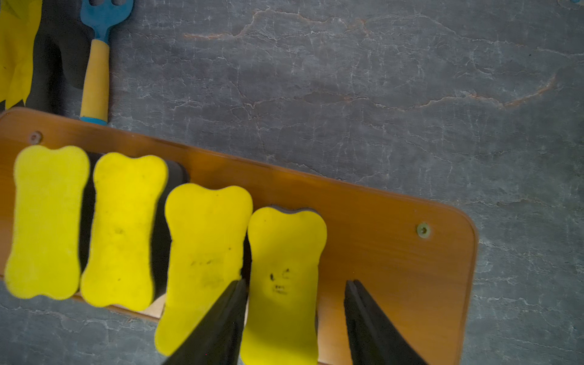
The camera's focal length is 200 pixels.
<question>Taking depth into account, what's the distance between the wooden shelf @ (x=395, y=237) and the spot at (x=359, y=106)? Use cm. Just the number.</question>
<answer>19.3</answer>
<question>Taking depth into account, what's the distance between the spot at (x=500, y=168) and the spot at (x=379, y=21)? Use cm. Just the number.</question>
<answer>23.6</answer>
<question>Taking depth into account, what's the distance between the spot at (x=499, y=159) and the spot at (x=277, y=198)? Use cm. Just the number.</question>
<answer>30.7</answer>
